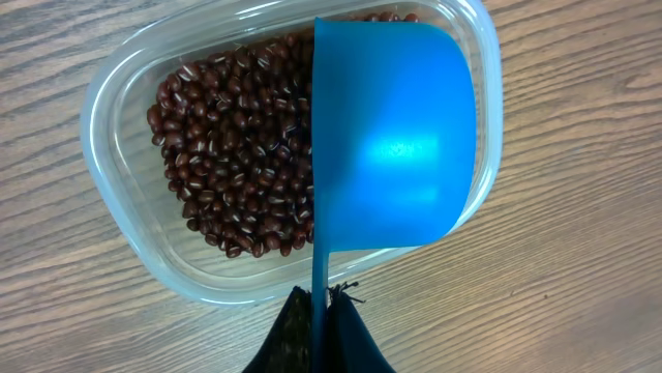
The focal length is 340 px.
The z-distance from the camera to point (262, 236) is 15.7 cm.
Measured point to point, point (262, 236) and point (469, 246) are 18.3 cm apart.
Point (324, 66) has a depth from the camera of 10.6 cm.
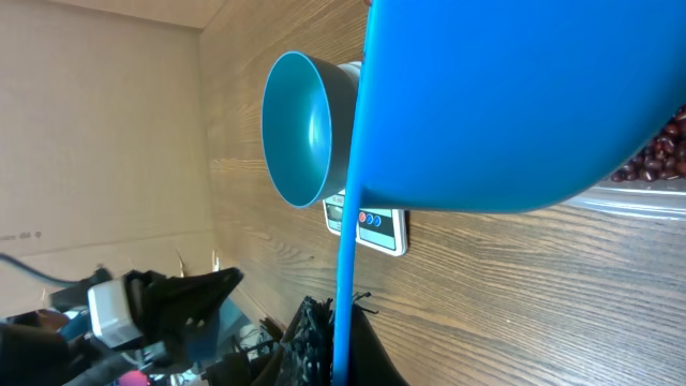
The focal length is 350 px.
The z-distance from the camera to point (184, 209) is 110.8 cm.
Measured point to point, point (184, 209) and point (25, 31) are 58.8 cm apart.
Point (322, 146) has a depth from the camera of 44.8 cm.
